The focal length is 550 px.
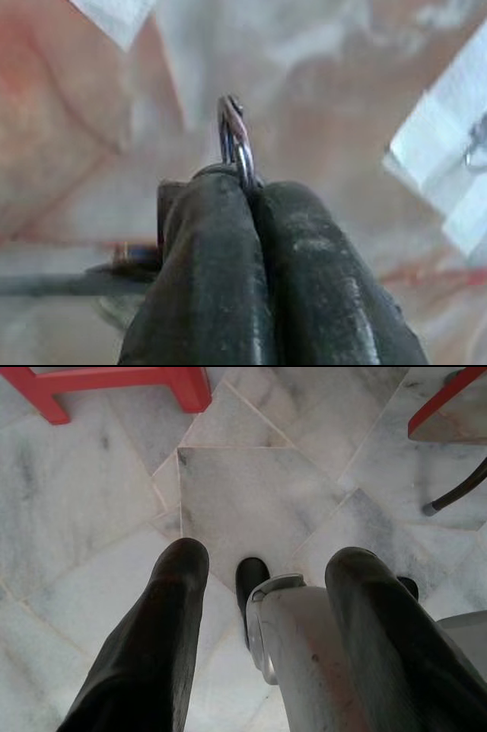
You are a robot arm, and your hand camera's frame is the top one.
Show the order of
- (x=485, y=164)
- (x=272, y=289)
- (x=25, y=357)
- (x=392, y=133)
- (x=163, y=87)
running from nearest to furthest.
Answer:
1. (x=272, y=289)
2. (x=163, y=87)
3. (x=25, y=357)
4. (x=392, y=133)
5. (x=485, y=164)

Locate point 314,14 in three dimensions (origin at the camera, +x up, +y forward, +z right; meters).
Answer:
(0.053, 0.175, 0.022)

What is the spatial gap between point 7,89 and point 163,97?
1.76 inches

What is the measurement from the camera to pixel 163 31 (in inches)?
6.10

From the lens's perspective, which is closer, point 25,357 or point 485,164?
point 25,357

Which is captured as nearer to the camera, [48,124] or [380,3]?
[48,124]

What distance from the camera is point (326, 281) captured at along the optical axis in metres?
0.064

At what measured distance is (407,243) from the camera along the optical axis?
0.246 m

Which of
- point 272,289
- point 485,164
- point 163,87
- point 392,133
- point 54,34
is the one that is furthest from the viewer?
point 485,164

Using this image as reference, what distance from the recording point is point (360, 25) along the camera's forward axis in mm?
184

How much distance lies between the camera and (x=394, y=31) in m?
0.192

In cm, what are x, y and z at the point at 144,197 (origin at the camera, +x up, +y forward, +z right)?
(-0.5, 17.8, -3.3)

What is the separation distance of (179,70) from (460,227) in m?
0.160

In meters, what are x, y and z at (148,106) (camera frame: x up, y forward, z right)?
(0.023, 0.163, -0.029)

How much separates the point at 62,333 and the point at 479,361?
0.821ft

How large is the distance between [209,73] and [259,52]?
1.8cm

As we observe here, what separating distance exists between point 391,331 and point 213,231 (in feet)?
0.078

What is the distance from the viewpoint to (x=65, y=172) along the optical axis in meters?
0.161

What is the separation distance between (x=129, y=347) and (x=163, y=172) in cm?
11.9

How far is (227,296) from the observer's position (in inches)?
2.37

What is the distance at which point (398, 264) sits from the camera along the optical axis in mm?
250

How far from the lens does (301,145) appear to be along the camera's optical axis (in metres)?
0.197
